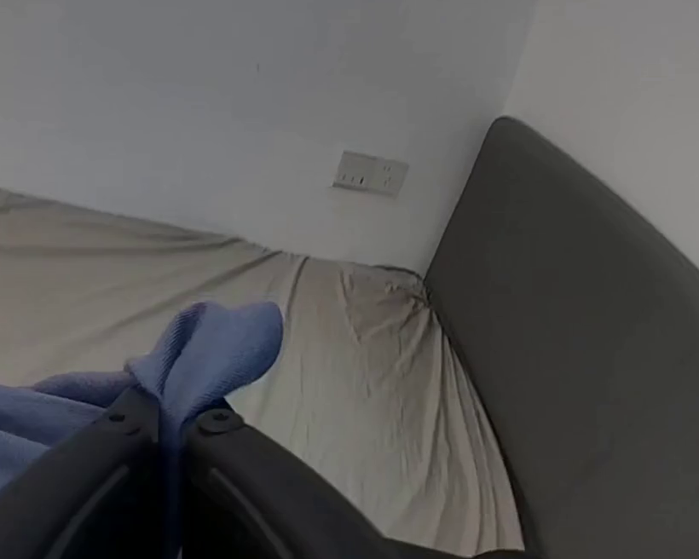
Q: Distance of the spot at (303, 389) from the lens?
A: Approximately 90.2 centimetres
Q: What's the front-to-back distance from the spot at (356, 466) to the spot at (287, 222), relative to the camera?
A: Approximately 40.5 centimetres
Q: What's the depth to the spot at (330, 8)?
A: Approximately 92.1 centimetres
